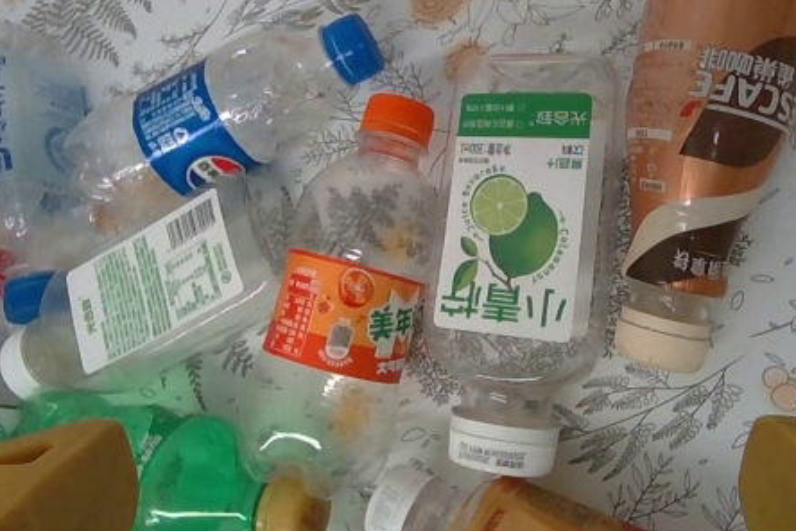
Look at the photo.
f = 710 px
Query: If the frame stays fixed, which way must the picture move to put the brown coffee bottle located at [710, 110] in the centre, left or right?
Result: Left
Query: Should a stitched panorama frame go on the right or left edge to reveal more space on the side of the gripper opposite the brown coffee bottle located at [710, 110]?
Result: Left
